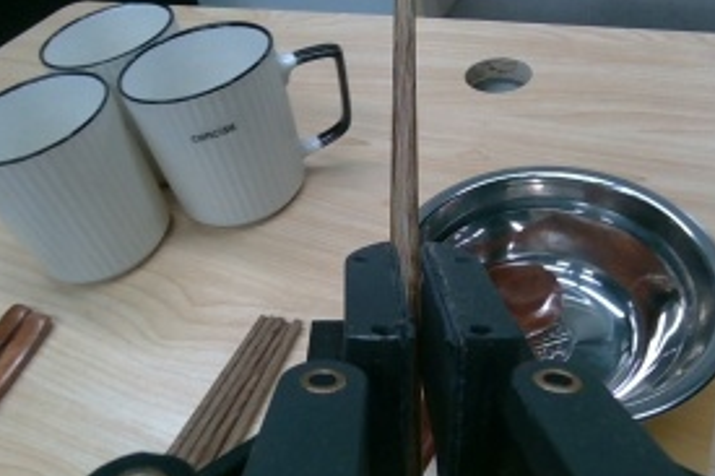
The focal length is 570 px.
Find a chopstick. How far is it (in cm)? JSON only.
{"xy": [222, 420], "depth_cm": 25.8}
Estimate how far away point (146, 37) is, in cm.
37.0
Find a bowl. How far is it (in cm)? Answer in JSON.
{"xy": [607, 266], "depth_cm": 26.5}
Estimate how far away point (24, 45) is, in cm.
61.4
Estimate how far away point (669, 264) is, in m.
0.240
